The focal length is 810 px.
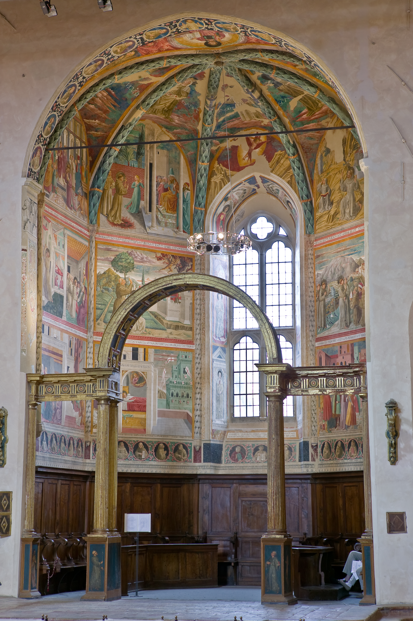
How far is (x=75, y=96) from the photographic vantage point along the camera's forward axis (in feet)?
60.9

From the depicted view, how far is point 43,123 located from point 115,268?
5.66 m

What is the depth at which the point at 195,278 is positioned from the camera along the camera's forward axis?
56.7ft

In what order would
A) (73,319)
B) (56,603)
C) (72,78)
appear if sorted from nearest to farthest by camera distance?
(56,603) < (72,78) < (73,319)

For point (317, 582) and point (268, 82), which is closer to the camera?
point (317, 582)

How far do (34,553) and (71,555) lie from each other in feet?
10.6

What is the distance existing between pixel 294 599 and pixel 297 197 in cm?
1158

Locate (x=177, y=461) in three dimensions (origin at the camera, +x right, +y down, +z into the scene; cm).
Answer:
(-80, 411, 2197)

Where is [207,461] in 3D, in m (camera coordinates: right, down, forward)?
(0.02, 4.13, 22.09)

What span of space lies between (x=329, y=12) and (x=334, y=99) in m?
3.24

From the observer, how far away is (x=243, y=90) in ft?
72.5

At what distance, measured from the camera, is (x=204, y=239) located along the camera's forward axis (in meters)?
20.2

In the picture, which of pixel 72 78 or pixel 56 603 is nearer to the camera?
pixel 56 603

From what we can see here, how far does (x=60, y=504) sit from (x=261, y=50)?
39.0ft

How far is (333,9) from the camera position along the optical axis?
1703 centimetres

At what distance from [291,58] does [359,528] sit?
37.4 feet

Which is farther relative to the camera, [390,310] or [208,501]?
[208,501]

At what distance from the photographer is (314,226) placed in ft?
74.3

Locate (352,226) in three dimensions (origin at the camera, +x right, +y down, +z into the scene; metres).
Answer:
(3.93, -2.24, 21.75)

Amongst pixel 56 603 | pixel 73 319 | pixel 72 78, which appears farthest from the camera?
pixel 73 319

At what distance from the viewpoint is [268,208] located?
24.5m

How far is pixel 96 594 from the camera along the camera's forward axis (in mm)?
15805

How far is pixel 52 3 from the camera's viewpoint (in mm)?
18234
